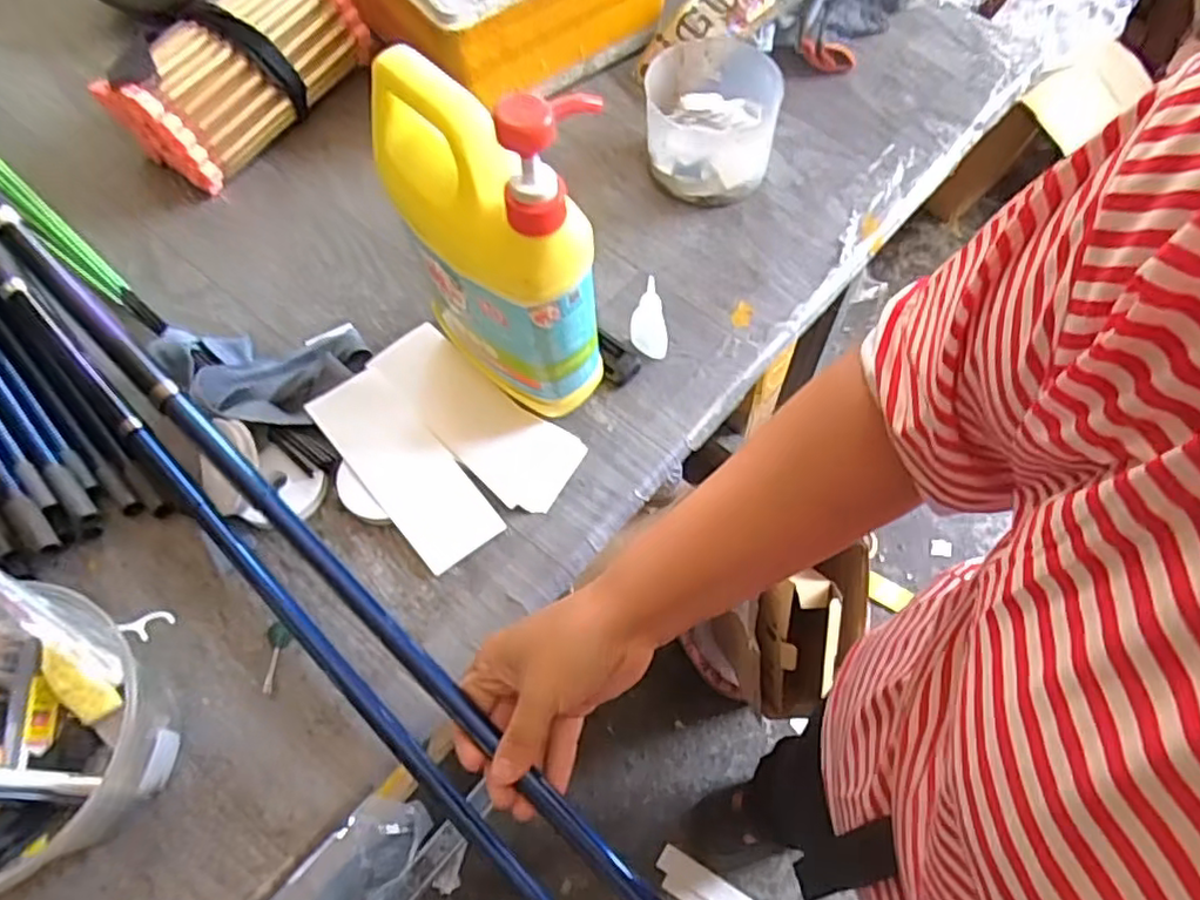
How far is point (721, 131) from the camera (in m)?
0.617
